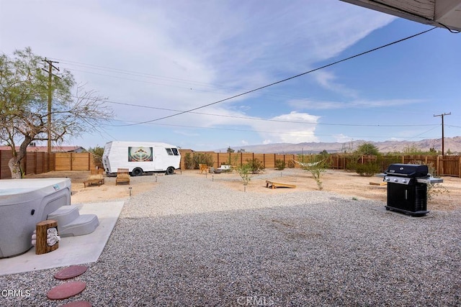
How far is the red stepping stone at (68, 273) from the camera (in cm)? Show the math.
Opposite edges: (53, 277), (87, 267)
Physical size ~ 39.1 cm
Size in pixels = sqrt((87 - 53)**2 + (277 - 267)**2) = 35 px
Focal length ~ 230 px
Depth = focal length * physical size / size in pixels = 230 * 39.1 / 35 = 256.9 cm
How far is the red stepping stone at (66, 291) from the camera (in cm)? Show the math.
Opposite edges: (47, 297), (86, 283)
Physical size ~ 39.3 cm
Size in pixels = sqrt((86 - 47)**2 + (297 - 283)**2) = 41 px
Depth = focal length * physical size / size in pixels = 230 * 39.3 / 41 = 220.5 cm
